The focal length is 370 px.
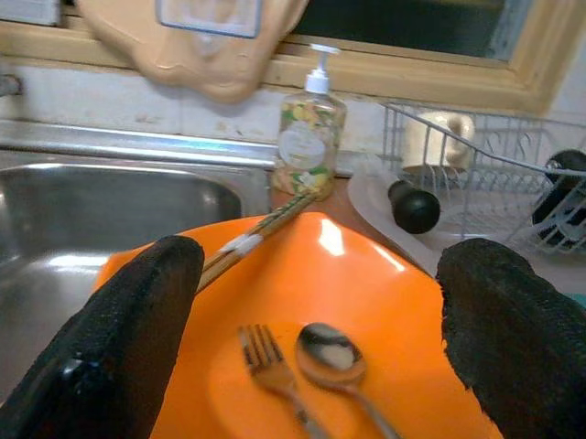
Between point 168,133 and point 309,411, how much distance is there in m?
0.481

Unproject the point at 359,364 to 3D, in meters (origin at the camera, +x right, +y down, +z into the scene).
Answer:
(0.040, 0.088, 0.218)

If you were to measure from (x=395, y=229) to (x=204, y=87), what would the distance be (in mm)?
338

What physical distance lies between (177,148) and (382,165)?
30.5 cm

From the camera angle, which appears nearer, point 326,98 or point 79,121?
point 326,98

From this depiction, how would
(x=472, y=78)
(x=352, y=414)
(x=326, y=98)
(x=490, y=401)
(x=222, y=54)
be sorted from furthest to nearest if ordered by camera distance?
1. (x=472, y=78)
2. (x=222, y=54)
3. (x=326, y=98)
4. (x=352, y=414)
5. (x=490, y=401)

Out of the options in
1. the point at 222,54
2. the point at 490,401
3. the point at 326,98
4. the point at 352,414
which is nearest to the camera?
the point at 490,401

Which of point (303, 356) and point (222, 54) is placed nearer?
point (303, 356)

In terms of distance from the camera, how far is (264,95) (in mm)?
552

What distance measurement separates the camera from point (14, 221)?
0.474 metres

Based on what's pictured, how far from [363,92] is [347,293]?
39.9cm

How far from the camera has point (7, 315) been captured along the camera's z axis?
0.443m

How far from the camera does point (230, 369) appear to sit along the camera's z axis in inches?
8.48

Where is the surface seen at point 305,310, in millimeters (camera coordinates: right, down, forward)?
(9, 65, 255)

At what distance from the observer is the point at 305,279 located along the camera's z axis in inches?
10.28

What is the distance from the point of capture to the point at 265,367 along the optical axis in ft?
0.717

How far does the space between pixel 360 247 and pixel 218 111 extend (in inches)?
15.13

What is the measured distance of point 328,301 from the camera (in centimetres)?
25.5

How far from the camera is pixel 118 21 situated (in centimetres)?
48.8

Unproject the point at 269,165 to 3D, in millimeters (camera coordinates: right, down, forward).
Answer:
(-35, -75, 550)

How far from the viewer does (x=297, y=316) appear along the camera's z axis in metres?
0.253

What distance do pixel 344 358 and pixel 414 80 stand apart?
474mm
